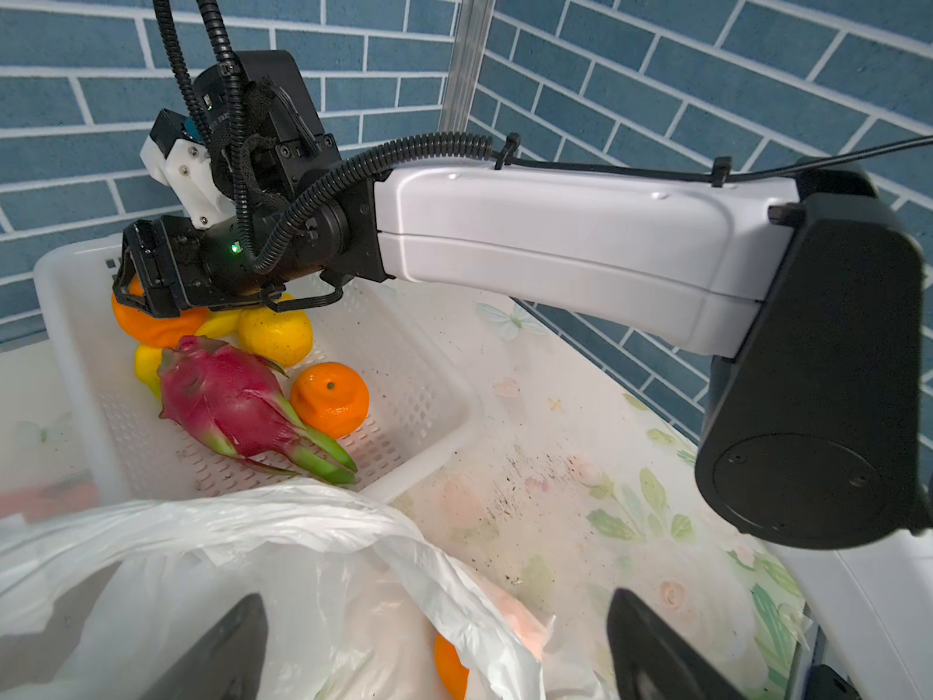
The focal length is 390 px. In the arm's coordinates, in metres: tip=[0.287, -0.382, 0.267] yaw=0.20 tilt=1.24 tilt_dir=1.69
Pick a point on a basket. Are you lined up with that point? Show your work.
Basket: at (434, 388)
Where the gripper would land, going straight down: below the picture
Offset right in the picture ~ 0.045 m
Offset up in the picture ~ 0.226 m
Picture right, in the arm's axes = (cos(yaw), sin(yaw)) = (cos(0.20), sin(0.20)) = (0.980, 0.199)
Picture up, in the arm's axes = (-sin(yaw), cos(yaw)) = (-0.199, 0.980)
Move = offset right * picture right + offset up * picture up = 0.045 * (0.980, 0.199) + 0.226 * (-0.199, 0.980) = (-0.001, 0.230) m
New position = tip + move = (0.287, -0.382) + (-0.001, 0.230) = (0.286, -0.152) m
Length of the move = sqrt((-0.001)**2 + 0.230**2) = 0.230 m
Lined up (within 0.02 m)? 0.230 >= 0.02, so no
